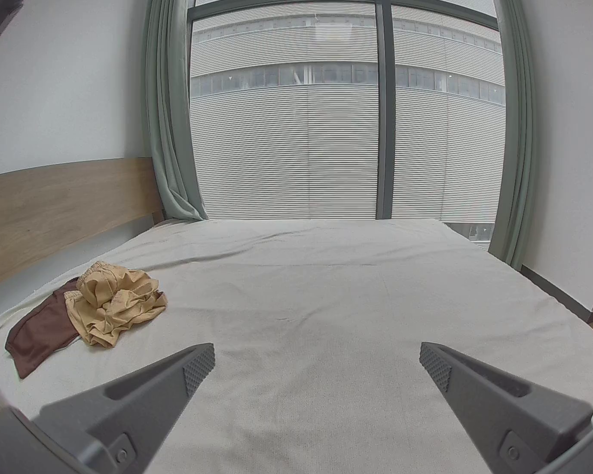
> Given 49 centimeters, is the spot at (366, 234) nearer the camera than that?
no
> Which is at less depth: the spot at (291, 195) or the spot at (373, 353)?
spot at (373, 353)
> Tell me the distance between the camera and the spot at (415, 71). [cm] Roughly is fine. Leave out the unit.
113
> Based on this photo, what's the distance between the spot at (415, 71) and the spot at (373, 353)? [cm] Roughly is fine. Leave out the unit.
165
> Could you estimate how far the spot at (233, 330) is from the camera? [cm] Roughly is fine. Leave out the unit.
50
